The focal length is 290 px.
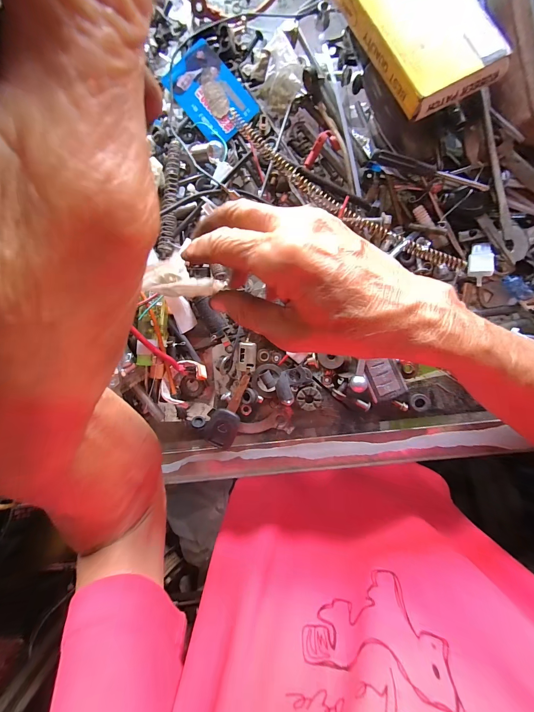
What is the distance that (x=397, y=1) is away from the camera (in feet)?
0.641

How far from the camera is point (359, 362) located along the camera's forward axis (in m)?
0.262

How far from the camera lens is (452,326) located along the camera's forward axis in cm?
14.9

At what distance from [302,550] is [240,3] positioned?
1.763 ft

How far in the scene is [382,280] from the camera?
0.141 metres

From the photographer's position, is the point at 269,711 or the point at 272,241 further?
the point at 269,711

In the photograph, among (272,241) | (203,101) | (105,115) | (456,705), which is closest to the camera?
(105,115)

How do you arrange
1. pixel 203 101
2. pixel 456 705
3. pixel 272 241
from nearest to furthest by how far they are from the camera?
pixel 272 241
pixel 456 705
pixel 203 101

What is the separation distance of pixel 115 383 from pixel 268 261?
193mm

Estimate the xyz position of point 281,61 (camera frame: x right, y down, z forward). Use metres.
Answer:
(0.013, -0.262, 0.234)

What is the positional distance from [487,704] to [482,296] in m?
0.270

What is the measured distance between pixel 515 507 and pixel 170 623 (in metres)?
1.088

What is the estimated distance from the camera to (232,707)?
7.46 inches

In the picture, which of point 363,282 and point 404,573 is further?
point 404,573

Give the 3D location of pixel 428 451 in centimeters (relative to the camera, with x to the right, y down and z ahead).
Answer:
(15.0, 8.6, 28.6)

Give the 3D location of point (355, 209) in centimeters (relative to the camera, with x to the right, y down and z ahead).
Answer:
(8.0, -13.6, 25.6)

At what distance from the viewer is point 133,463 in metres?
0.185

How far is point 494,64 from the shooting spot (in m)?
0.197

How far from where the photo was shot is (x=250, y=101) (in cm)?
24.5

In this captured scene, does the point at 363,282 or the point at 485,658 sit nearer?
the point at 363,282

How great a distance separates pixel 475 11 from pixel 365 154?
0.359 ft

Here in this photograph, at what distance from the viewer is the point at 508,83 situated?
0.228 m

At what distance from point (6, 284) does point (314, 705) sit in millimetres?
275
